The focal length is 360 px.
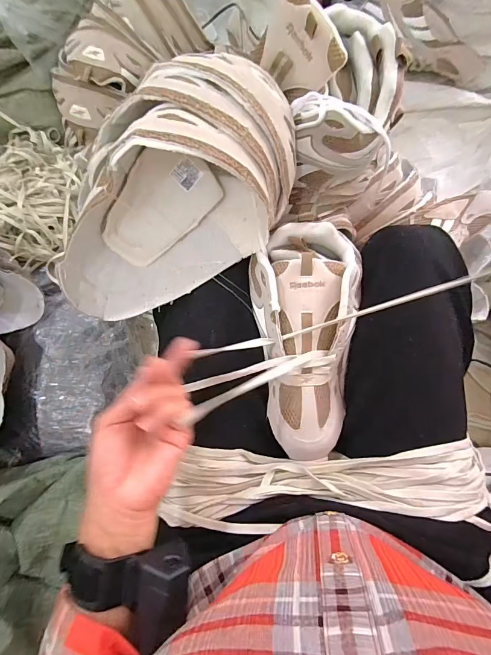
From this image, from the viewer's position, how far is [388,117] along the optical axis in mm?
352

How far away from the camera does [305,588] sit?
20.3 cm

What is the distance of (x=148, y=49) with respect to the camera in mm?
695

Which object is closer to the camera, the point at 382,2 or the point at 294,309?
the point at 294,309

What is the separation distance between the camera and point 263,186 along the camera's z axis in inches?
12.92

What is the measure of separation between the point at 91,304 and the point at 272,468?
0.855 ft

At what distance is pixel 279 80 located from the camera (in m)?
0.35

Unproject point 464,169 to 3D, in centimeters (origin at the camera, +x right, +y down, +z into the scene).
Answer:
(47.9, -34.6, 78.5)

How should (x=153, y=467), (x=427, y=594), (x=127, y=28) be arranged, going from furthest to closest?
(x=127, y=28), (x=153, y=467), (x=427, y=594)

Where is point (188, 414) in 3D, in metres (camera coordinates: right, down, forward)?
(-0.045, 0.070, 0.286)

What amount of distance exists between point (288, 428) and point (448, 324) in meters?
0.19

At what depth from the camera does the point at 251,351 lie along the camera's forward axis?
0.39 m

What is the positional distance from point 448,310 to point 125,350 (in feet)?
1.82

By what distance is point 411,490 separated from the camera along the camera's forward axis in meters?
0.34

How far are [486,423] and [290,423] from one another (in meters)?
0.56

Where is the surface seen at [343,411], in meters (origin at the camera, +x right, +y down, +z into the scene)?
(0.106, 0.090, 0.388)

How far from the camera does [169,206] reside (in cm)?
36.7

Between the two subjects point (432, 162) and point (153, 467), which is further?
point (432, 162)

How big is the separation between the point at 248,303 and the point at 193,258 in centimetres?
7.6

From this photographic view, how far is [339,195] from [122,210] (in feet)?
0.85

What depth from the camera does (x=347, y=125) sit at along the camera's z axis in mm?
340

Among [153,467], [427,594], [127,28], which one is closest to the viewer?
[427,594]

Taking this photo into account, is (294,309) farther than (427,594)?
Yes
